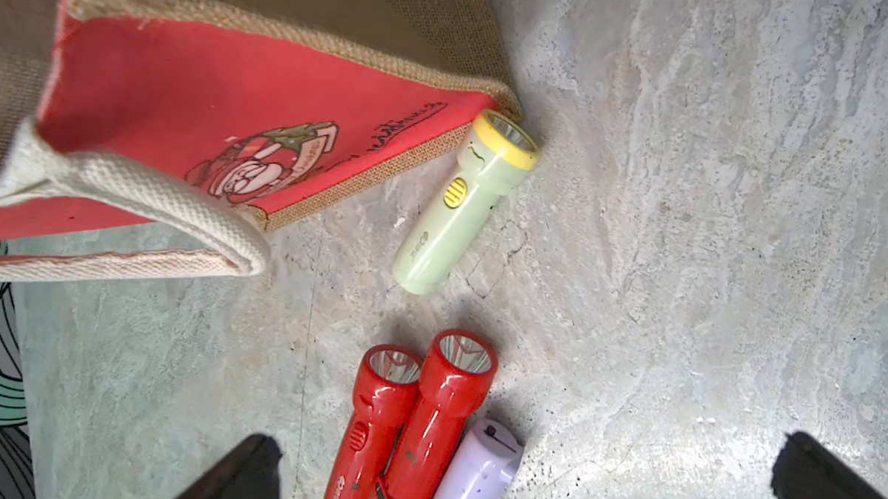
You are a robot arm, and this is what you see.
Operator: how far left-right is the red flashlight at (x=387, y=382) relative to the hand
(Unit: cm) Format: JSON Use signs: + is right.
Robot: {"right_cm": -8.4}
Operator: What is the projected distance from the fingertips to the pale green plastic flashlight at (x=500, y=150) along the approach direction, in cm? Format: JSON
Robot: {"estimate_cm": 20.6}
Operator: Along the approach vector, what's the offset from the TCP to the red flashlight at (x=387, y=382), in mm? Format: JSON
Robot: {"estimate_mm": 171}
